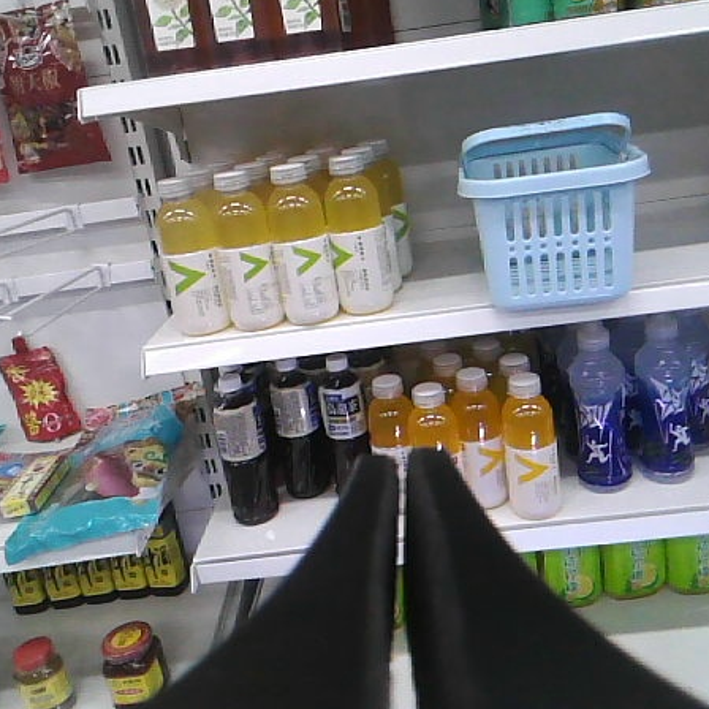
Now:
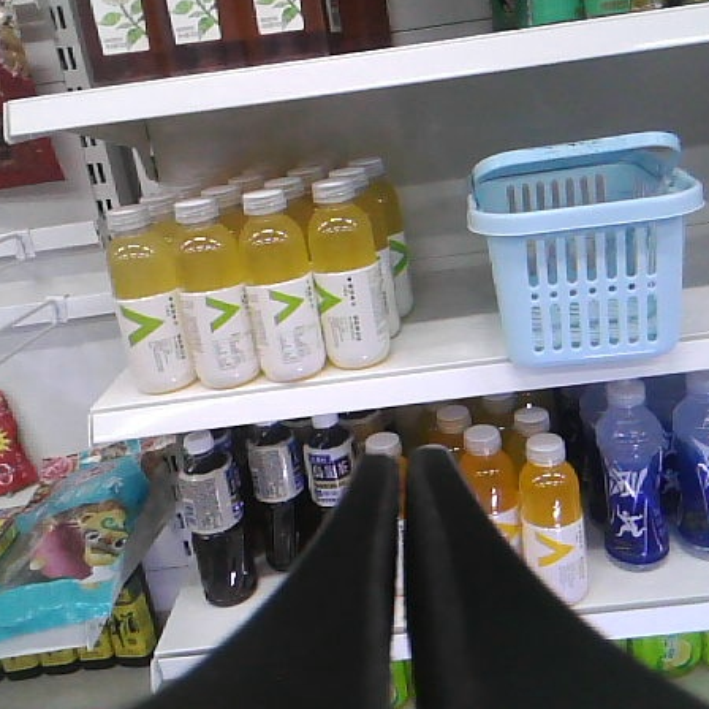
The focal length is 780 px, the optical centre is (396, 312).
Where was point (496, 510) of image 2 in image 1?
[483, 439]
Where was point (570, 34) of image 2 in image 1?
[541, 33]
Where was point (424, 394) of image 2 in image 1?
[421, 335]
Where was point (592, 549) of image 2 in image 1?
[566, 476]
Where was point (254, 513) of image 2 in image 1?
[275, 448]
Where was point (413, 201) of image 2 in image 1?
[414, 179]
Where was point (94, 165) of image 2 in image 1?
[134, 148]
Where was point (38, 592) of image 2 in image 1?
[95, 507]
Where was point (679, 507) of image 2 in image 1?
[641, 440]
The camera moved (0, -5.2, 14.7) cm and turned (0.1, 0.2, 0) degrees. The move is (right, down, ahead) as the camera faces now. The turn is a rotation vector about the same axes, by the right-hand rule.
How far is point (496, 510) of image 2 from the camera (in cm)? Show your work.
Same point in image 1: (483, 439)
Lens distortion: small
Corrected for the turn = (483, 439) rotated by (-0.1, -0.2, 0) degrees = (480, 440)
Parallax in y = 440 - 510 = -70 px
Pixels from centre = 440 - 312 = 128 px
Depth = (focal length * move down - pixels from centre * move ahead) / parallax = (780 * (-5.2) - 128 * 14.7) / (-70) = (-4056 - 1881.6) / (-70) = -5937.6 / (-70) = 84.8 cm
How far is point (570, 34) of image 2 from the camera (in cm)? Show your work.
Same point in image 1: (541, 33)
Lens distortion: small
Corrected for the turn = (541, 33) rotated by (-0.1, -0.2, 0) degrees = (538, 35)
Parallax in x = 538 - 570 = -32 px
Pixels from centre = 538 - 396 = 142 px
Depth = (focal length * move right - pixels from centre * move ahead) / parallax = (780 * 0 - 142 * 14.7) / (-32) = (0 - 2087.4) / (-32) = -2087.4 / (-32) = 65.2 cm
